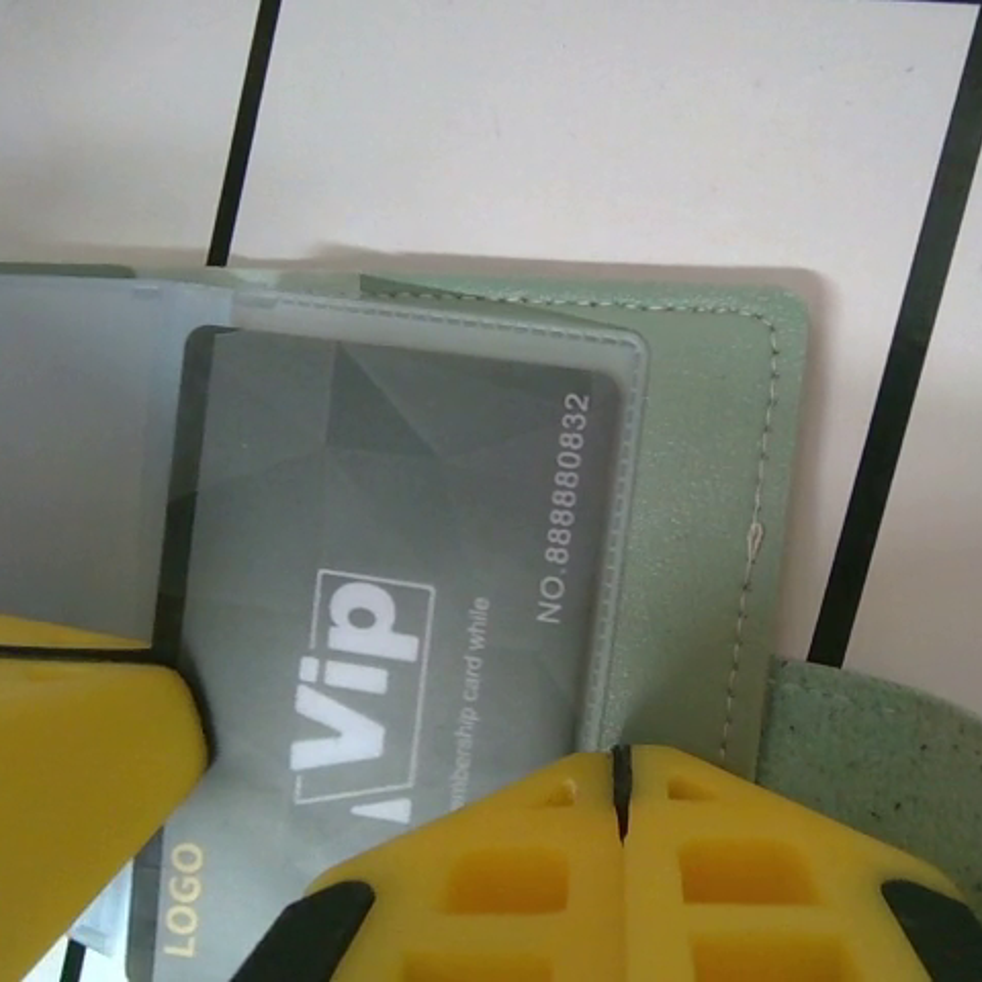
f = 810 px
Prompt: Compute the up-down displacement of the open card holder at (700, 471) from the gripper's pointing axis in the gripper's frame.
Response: up 3.4 cm

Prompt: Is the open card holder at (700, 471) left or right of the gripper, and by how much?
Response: right 0.9 cm

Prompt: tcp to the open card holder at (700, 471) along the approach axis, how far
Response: 1.6 cm

